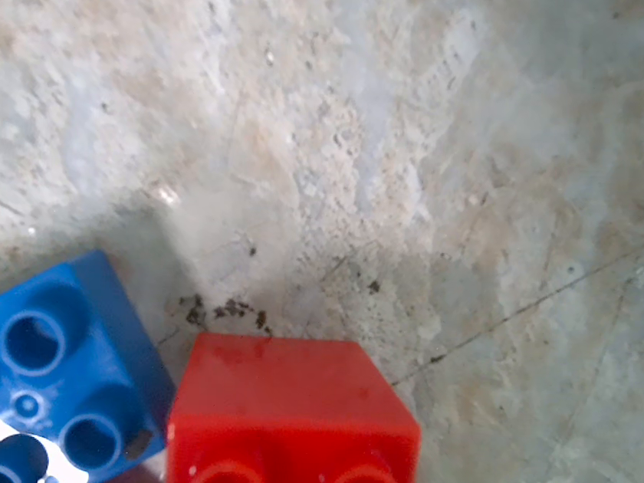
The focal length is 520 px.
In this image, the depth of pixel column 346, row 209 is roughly 10 centimeters.
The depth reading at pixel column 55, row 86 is 9 centimeters.
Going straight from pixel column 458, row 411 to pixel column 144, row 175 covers 7 centimeters.
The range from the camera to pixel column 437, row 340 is 10 centimeters.
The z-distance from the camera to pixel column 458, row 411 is 11 centimeters.
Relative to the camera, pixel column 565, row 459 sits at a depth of 11 centimeters.
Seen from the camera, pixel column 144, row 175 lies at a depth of 9 centimeters.
